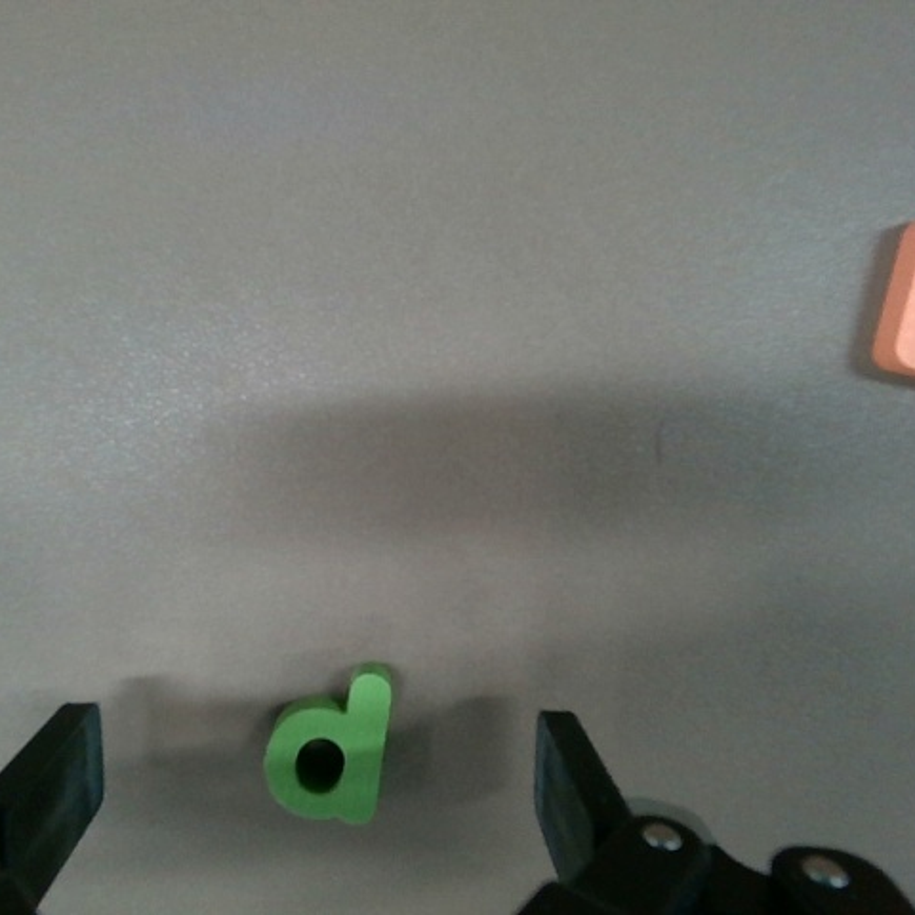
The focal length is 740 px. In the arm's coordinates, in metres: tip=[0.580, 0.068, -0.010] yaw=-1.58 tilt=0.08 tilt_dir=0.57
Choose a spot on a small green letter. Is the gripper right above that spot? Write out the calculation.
Small green letter: pixel (325, 748)
Where the gripper would land: (319, 745)
Gap right in the image ≈ 0.001 m
Gap up in the image ≈ 0.001 m
Image right, in the arm's axes = (cos(yaw), sin(yaw)) = (cos(-1.58), sin(-1.58)) = (-0.009, -1.000)
Image up, in the arm's axes = (-sin(yaw), cos(yaw)) = (1.000, -0.009)
Move = gap right × image right + gap up × image up = 0.001 × (-0.009, -1.000) + 0.001 × (1.000, -0.009) = (0.001, -0.001) m
New position = tip + move = (0.580, 0.068) + (0.001, -0.001) = (0.581, 0.067) m
Length of the move = √(0.001² + (-0.001)²) = 0.001 m
Lined up (within 0.02 m)? 0.001 < 0.02, so yes
